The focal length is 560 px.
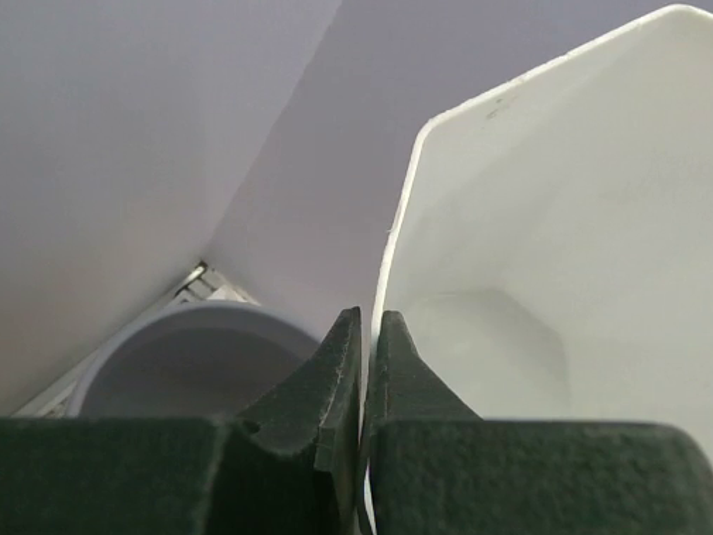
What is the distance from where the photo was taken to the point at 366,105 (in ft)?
2.140

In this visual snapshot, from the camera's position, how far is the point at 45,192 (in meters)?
0.372

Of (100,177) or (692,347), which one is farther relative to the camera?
(100,177)

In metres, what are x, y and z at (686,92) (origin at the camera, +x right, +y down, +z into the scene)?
(0.106, -0.056, 0.167)

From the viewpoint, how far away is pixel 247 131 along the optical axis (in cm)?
63.8

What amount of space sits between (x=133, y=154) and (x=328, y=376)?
39.4 centimetres

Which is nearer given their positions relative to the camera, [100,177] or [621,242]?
[621,242]

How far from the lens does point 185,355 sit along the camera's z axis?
0.519 meters

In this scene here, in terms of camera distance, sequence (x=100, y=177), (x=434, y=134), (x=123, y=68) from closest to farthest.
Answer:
(x=434, y=134), (x=123, y=68), (x=100, y=177)

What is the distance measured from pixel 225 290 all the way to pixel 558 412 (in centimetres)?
66.4

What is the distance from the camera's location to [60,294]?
1.642 feet

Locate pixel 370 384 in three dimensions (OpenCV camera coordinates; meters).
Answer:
(0.003, 0.020, 0.096)

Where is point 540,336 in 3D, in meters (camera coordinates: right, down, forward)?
(0.090, 0.034, 0.267)

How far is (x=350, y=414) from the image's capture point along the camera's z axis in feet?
0.287

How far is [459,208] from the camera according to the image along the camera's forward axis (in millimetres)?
200

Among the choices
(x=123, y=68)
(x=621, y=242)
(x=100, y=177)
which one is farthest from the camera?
(x=100, y=177)

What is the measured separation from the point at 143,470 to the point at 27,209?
1.285 feet

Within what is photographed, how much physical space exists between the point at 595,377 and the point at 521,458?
9.90 inches

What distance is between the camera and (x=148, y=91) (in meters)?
0.396

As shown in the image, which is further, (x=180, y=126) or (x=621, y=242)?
(x=180, y=126)

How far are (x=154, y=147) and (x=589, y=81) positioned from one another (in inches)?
14.95

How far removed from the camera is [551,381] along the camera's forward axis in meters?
0.265

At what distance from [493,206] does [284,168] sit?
0.555 m
